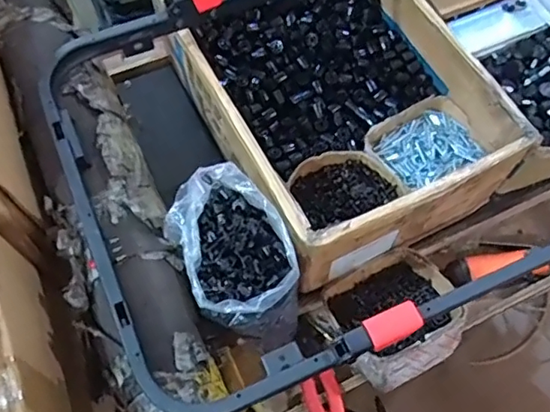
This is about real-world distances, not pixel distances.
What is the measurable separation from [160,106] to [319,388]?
538mm

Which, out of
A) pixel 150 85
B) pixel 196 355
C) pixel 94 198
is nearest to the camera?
pixel 196 355

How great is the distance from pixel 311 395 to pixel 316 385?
0.02m

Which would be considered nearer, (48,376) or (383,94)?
(48,376)

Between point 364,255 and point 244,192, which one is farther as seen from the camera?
point 364,255

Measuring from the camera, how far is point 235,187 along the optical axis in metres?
0.68

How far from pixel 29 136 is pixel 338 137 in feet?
1.42

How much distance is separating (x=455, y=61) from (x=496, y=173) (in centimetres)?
18.4

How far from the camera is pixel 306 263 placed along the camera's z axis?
67.3 cm

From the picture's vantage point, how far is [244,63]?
2.904 feet

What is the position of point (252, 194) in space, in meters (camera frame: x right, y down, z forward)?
(-0.027, -0.014, 0.667)

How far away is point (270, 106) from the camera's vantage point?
86.6 cm

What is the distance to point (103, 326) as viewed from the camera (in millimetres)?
602

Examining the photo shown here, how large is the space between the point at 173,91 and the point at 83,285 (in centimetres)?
46.1

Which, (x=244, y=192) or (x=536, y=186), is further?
(x=536, y=186)

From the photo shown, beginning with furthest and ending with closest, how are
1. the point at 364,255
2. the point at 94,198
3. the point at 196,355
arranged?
the point at 364,255 → the point at 94,198 → the point at 196,355

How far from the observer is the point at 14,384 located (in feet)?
1.66

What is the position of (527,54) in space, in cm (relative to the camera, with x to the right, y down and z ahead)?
(40.0, -24.1, 88.2)

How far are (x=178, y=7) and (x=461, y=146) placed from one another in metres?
0.45

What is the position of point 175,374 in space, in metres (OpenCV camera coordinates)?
(-0.100, 0.169, 0.563)

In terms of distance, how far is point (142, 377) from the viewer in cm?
53.0

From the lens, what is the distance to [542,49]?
2.878ft

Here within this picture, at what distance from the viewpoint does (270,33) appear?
0.89 metres
